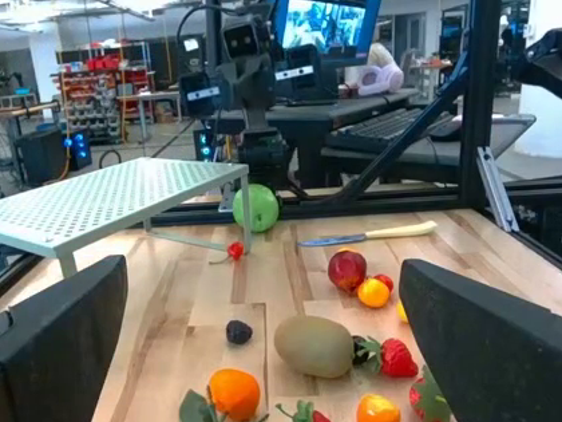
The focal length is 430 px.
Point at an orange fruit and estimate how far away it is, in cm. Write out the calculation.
Location: (236, 390)
Edge pixels: (212, 395), (258, 395)
Span in the image = 258 - 212 = 46 px
True span ≈ 3.7 cm
Depth = focal length × true span / span in the image = 430 × 3.7 / 46 = 34.6 cm
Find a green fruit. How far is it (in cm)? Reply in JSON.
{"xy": [262, 197], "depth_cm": 69.3}
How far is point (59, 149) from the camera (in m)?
3.911
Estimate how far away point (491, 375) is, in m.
0.076
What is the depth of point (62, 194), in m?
0.461
